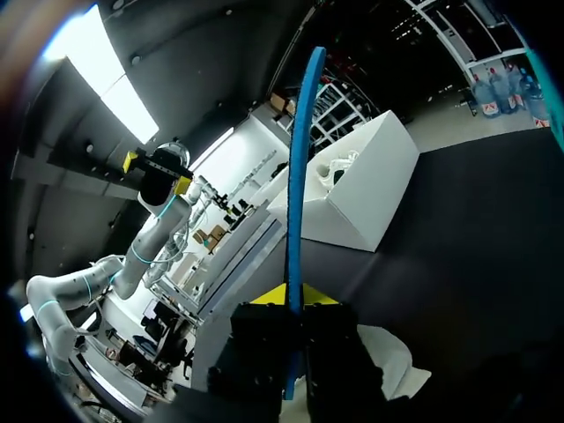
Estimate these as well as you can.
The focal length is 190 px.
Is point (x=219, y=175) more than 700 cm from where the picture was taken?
no
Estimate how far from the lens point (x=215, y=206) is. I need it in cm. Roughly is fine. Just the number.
397
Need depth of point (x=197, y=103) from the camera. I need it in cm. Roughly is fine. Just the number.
320
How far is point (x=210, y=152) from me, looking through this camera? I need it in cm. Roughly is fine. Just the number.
406
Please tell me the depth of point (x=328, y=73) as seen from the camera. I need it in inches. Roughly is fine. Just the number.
95
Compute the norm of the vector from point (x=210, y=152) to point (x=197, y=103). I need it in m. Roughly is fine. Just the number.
1.29
